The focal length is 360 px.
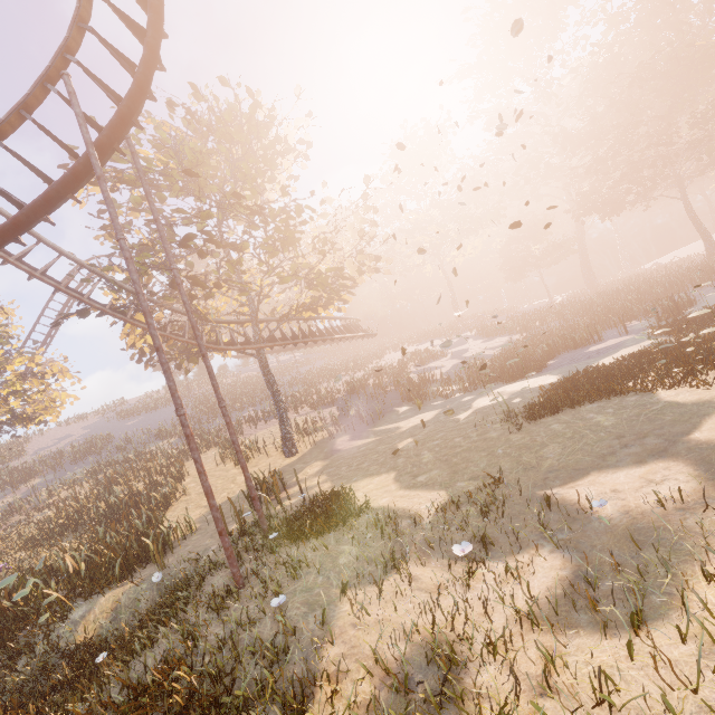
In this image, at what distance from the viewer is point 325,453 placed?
1866 centimetres

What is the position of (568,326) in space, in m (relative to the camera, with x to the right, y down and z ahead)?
(17.09, -2.49, 29.02)

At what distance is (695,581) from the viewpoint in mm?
4086

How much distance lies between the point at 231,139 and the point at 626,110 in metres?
39.1

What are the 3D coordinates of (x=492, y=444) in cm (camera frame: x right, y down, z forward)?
(394, 253, 1045)

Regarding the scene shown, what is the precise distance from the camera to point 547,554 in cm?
568

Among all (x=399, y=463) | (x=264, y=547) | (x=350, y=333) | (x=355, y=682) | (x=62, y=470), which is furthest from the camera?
(x=62, y=470)

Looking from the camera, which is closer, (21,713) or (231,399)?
(21,713)

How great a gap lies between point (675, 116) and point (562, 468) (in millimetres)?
48756

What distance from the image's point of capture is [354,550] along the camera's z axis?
708cm

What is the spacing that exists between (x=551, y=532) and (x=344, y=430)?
614 inches

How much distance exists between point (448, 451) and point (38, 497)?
3326 centimetres

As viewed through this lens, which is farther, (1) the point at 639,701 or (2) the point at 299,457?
(2) the point at 299,457

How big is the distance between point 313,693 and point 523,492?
5.37 m

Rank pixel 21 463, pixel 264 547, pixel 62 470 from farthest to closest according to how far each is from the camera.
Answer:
pixel 21 463 → pixel 62 470 → pixel 264 547

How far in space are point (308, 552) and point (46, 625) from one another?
23.4ft

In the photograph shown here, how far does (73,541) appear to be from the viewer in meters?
18.2

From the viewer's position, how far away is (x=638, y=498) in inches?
237

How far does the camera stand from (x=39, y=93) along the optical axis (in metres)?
7.90

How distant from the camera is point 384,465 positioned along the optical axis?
1253cm

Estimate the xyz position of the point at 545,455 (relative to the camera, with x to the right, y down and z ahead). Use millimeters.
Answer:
(4521, 2348, 8586)

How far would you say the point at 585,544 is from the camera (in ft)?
18.3

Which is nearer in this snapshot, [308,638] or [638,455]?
[308,638]
